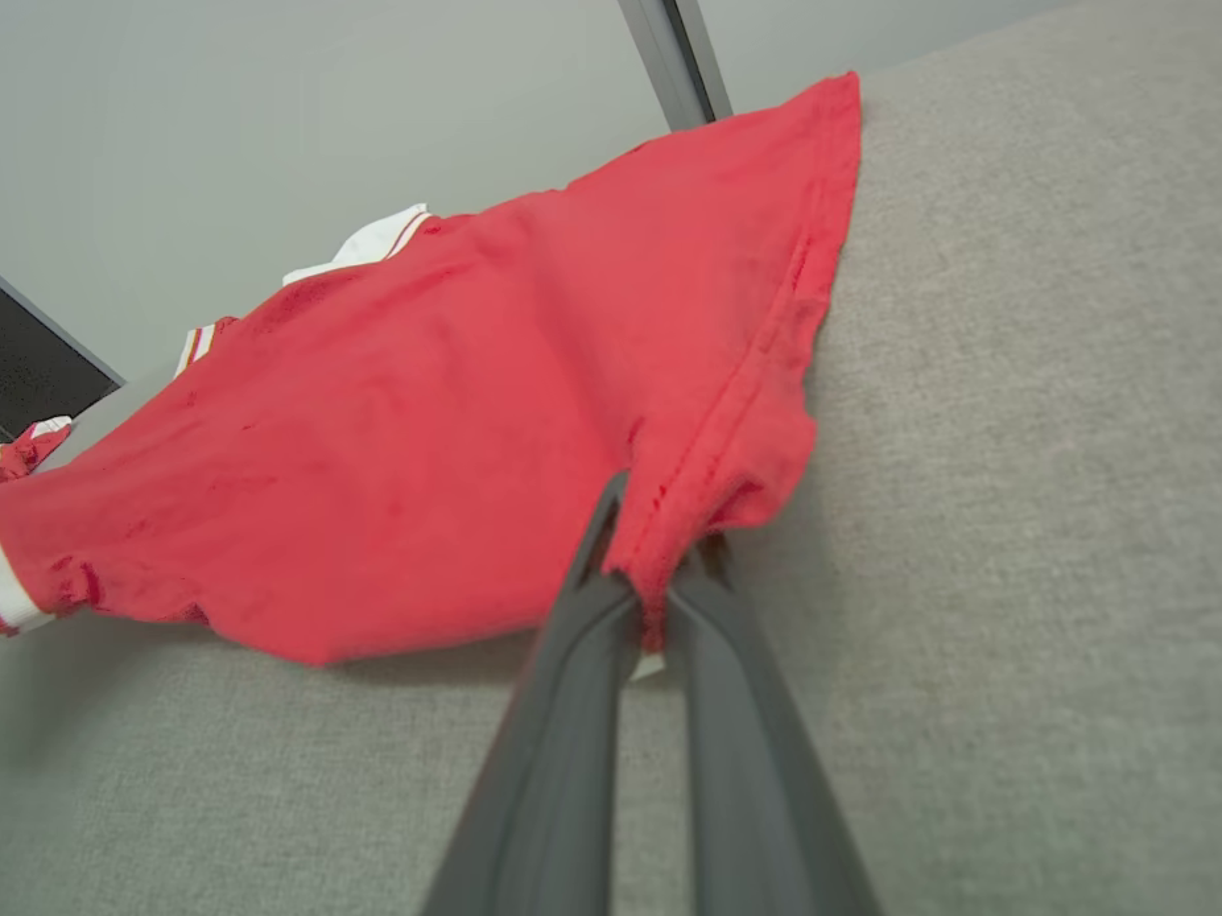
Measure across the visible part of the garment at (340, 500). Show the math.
Physical size ≈ 26.8 cm
Edges: (0, 618), (812, 338)
Size in the image = √((812 − 0)² + (618 − 338)²) = 859 px
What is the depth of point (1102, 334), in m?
0.156
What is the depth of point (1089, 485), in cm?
13.4
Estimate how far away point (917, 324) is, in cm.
18.2
